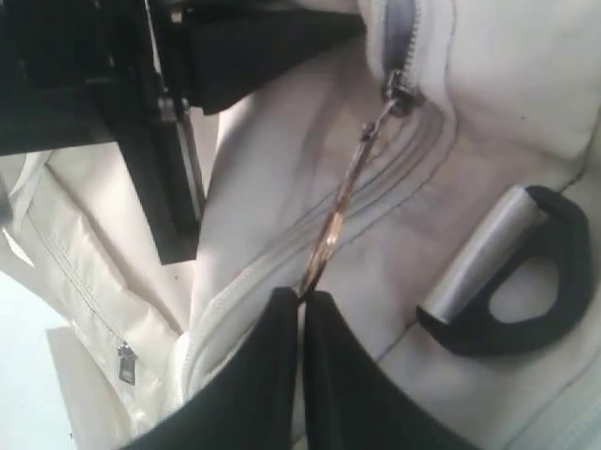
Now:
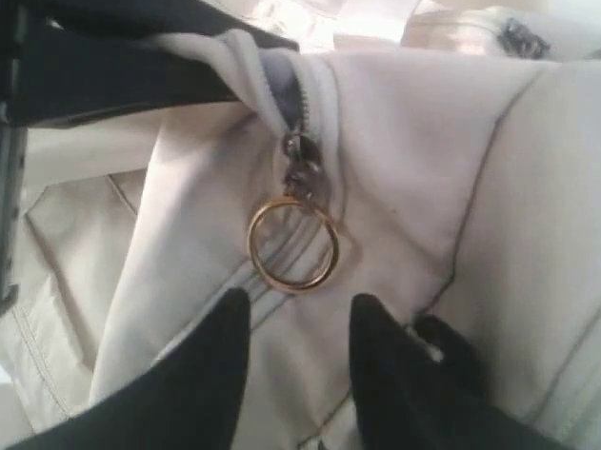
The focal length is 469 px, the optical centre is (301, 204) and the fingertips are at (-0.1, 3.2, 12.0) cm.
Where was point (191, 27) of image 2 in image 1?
out of view
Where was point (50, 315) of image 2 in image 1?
[88, 251]
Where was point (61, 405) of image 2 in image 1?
[115, 332]
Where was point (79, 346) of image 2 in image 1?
[120, 275]
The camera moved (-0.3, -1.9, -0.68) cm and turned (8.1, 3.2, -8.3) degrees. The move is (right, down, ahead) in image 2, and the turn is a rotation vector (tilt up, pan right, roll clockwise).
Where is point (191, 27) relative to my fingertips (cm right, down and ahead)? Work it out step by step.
Same point in image 1: out of view, so can't triangulate
Depth by eye ~ 12.0 cm
Right of the camera = (x - centre x) * depth / focal length = (191 - 301) * 12.0 / 469 = -2.8 cm
Down from the camera = (y - centre y) * depth / focal length = (27 - 204) * 12.0 / 469 = -4.5 cm
Offset = (right, down, depth) - fingertips = (-2.8, -4.5, 12.0) - (-0.1, 3.2, 12.0) = (-2.7, -7.7, 0.0) cm
Between the fingers? no
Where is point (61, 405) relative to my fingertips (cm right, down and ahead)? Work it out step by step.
Same point in image 1: (115, 332)
Lens distortion: small
With the camera's turn undone = (115, 332) rotated by (-8.1, -3.2, 8.3) degrees = (51, 378)
Parallax in y = 378 - 405 = -27 px
Pixels from centre = 378 - 204 = 174 px
Depth = (focal length * move down - pixels from centre * move ahead) / parallax = (469 * (-1.9) - 174 * (-0.68)) / (-27) = (-891.1 - (-118.32)) / (-27) = -772.78 / (-27) = 28.6 cm
Right of the camera = (x - centre x) * depth / focal length = (61 - 301) * 28.6 / 469 = -14.6 cm
Down from the camera = (y - centre y) * depth / focal length = (405 - 204) * 28.6 / 469 = 12.3 cm
Offset = (right, down, depth) - fingertips = (-14.6, 12.3, 28.6) - (-0.1, 3.2, 12.0) = (-14.5, 9.1, 16.6) cm
Between the fingers? no
